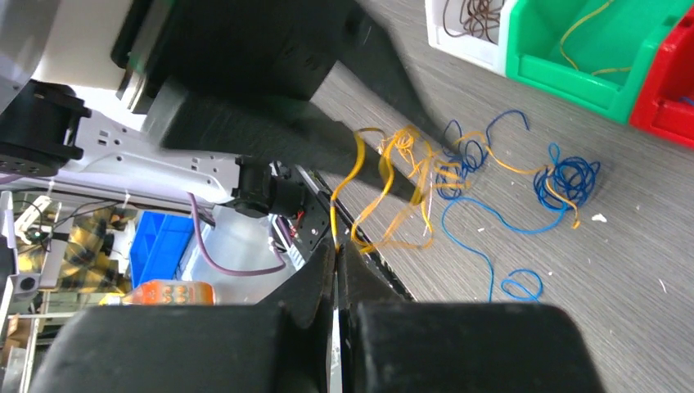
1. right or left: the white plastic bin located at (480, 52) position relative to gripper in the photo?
right
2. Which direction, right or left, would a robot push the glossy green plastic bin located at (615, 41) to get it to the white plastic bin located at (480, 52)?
left
